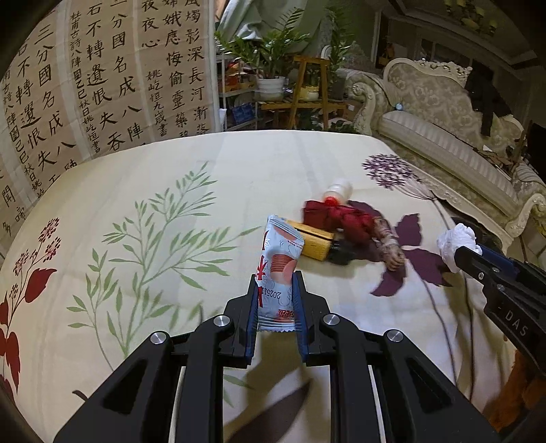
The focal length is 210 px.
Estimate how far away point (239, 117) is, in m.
1.21
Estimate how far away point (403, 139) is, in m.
1.14
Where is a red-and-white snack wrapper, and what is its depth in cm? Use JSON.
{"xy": [283, 242], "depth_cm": 12.6}
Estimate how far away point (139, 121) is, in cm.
61.6
